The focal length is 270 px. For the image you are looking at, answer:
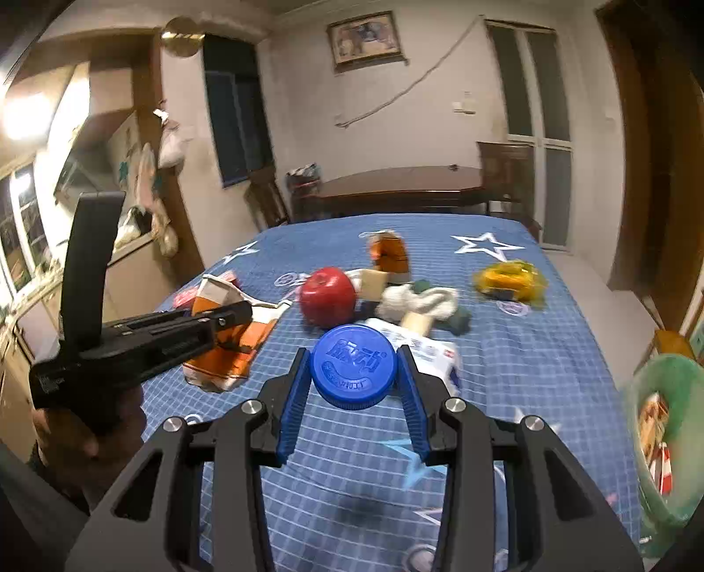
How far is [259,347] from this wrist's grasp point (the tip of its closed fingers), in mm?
98

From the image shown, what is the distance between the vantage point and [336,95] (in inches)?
70.08

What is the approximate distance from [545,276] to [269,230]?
745 mm

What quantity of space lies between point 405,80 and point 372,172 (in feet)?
2.755

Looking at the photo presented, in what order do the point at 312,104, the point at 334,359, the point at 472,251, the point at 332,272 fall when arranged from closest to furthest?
1. the point at 334,359
2. the point at 332,272
3. the point at 472,251
4. the point at 312,104

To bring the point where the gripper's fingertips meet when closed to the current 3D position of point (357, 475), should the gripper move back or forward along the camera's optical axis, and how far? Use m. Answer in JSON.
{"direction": "forward", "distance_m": 0.036}

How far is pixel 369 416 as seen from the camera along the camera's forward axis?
21.2cm

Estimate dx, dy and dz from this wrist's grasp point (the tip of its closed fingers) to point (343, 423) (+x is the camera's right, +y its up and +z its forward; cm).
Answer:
(-1.1, -7.5, 7.9)

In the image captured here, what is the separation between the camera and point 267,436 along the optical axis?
6.5cm

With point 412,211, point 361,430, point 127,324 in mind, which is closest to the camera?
point 127,324

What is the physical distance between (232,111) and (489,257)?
79.68 inches

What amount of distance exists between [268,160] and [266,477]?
2.388 m

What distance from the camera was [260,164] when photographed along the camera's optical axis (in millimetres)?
1962

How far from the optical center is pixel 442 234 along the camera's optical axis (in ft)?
1.839

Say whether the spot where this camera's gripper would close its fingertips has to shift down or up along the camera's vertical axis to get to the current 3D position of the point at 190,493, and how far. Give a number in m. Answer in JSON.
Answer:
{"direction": "down", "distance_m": 0.018}

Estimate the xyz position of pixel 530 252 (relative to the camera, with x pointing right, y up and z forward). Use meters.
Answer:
(0.334, 0.074, 0.435)

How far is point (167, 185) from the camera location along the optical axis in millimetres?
1136

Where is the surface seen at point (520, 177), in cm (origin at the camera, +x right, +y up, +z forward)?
(118.5, 81.7, 155.1)

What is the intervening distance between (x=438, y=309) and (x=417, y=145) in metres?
1.938

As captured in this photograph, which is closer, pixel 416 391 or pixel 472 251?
pixel 416 391

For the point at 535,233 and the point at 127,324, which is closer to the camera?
the point at 127,324

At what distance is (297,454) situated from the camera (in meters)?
0.185

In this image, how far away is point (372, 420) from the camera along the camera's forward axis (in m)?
0.207

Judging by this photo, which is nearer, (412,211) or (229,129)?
(412,211)

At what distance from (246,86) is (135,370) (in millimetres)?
2437

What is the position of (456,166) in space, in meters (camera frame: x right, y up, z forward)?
(0.686, 0.842, 1.602)

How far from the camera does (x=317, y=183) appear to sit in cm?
206.4
